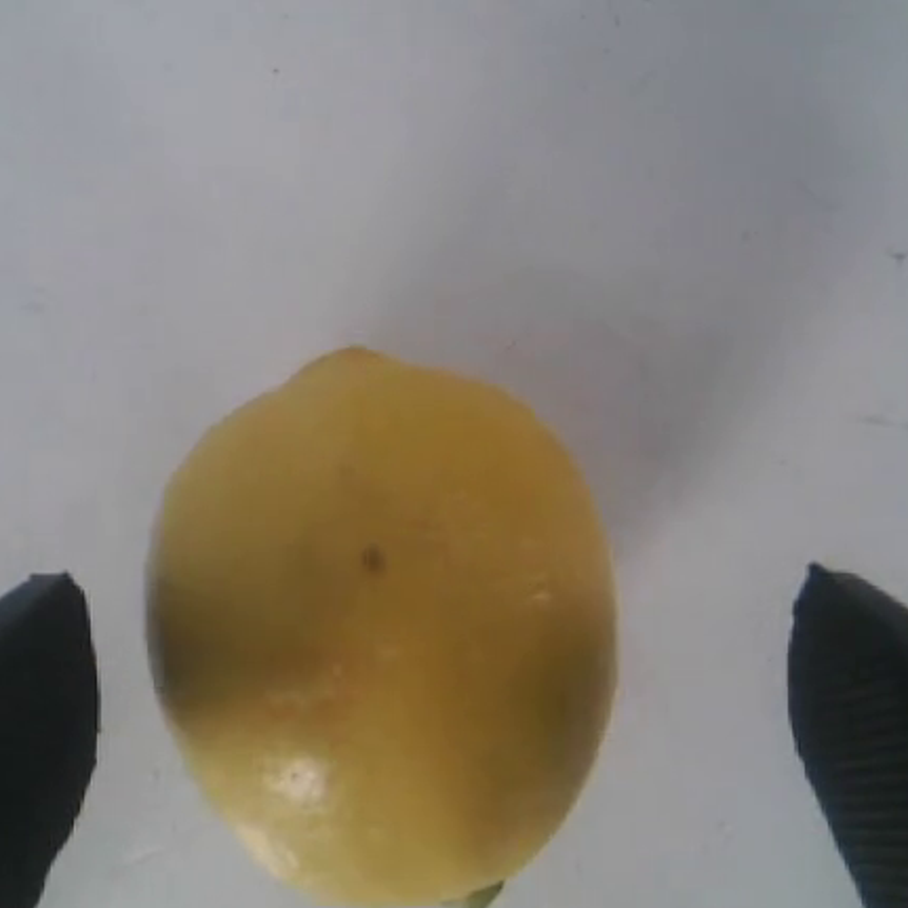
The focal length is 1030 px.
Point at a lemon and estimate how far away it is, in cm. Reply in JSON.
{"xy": [384, 607], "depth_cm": 10.4}
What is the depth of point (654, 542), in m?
0.158
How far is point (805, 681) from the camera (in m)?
0.116
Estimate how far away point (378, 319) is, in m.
0.159
